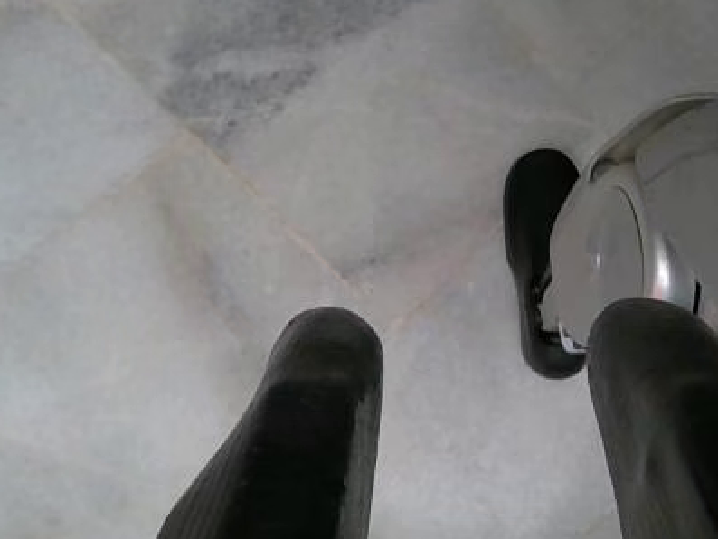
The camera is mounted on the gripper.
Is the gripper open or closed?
The gripper is open.
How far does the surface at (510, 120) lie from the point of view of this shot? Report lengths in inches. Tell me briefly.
Approximately 23.6 inches.
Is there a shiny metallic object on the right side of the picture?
Yes, there is a shiny metallic object on the right side.
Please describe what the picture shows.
The picture shows two dark gripper fingers above a pale, marbled tiled floor, with a shiny silver object with a black elongated part at the right.
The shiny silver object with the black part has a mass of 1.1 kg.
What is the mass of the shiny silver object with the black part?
The mass of the shiny silver object is 1.1 kg.
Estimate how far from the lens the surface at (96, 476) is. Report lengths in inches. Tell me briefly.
Close to 26.2 inches.
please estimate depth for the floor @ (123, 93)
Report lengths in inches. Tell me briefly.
Its depth is about 25.0 inches.
